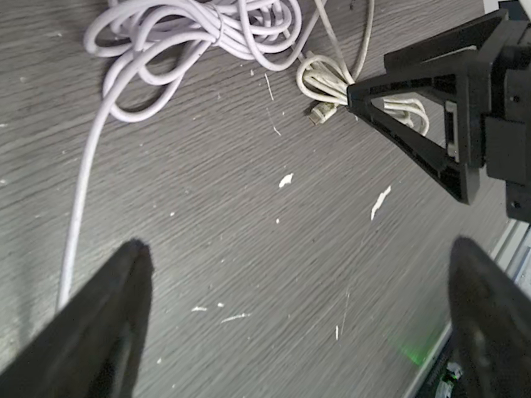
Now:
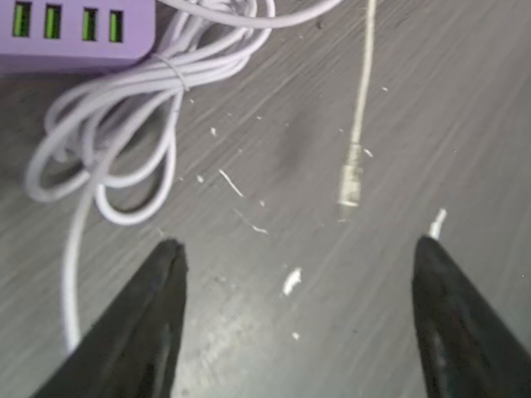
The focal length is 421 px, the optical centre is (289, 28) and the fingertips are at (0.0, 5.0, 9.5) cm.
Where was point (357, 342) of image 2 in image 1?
[313, 249]
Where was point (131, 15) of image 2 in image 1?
out of view
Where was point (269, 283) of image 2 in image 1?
[272, 173]
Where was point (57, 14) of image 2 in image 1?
out of view
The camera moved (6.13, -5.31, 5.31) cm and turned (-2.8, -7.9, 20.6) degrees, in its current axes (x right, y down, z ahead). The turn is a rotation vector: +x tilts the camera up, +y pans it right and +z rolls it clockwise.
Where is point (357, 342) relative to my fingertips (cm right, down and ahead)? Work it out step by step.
Same point in image 1: (313, 249)
Lens distortion: small
Without the rotation = (313, 249) rotated by (2.8, 7.9, -20.6) degrees = (443, 197)
Shift in y = 197 − 342 = -145 px
Pixels from centre = 197 − 28 = 169 px
Depth = (focal length × move down − pixels from centre × move ahead) ÷ shift = (421 × (-5.31) − 169 × 5.31) ÷ (-145) = (-2235.51 − 897.39) ÷ (-145) = -3132.9 ÷ (-145) = 21.6 cm
Right of the camera ≈ 3.5 cm
Down from the camera ≈ 15.1 cm
From the fingertips = (right, down, depth) − fingertips = (3.5, 15.1, 21.6) − (0.0, 5.0, 9.5) = (3.5, 10.1, 12.1) cm
Would closing now pinch that exact spot? no
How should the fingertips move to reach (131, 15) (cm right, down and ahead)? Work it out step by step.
Same point in image 1: out of view, so can't triangulate
Depth ≈ 16.8 cm
Right of the camera = (x − centre x) × depth ÷ focal length = (131 − 289) × 16.8 ÷ 421 = -6.3 cm
Down from the camera = (y − centre y) × depth ÷ focal length = (15 − 28) × 16.8 ÷ 421 = -0.5 cm
From the fingertips = (right, down, depth) − fingertips = (-6.3, -0.5, 16.8) − (0.0, 5.0, 9.5) = (-6.3, -5.5, 7.3) cm
Would closing now pinch that exact spot? no
